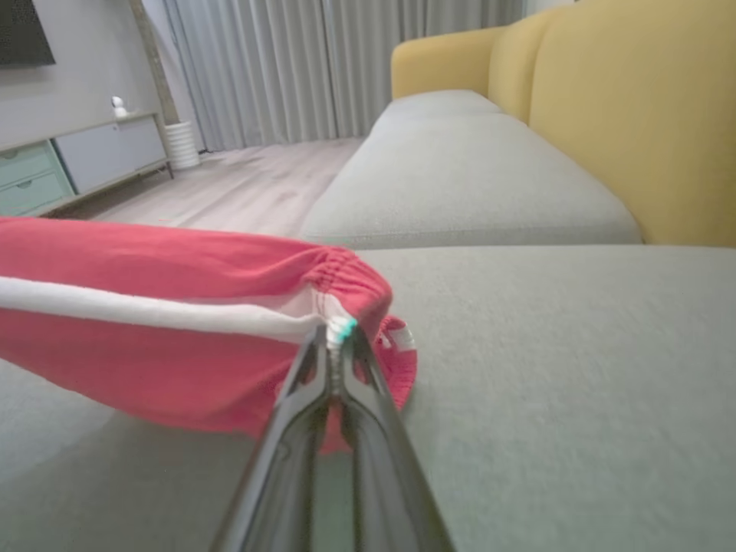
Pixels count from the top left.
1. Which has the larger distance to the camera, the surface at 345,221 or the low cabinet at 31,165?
the low cabinet at 31,165
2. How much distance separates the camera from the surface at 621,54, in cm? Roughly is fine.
~73 cm
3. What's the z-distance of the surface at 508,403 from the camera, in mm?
~235 mm
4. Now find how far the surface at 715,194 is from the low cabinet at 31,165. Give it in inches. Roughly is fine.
~102 in
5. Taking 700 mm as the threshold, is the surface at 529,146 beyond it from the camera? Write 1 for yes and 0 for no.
1
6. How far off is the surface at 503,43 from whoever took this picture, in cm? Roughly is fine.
~201 cm
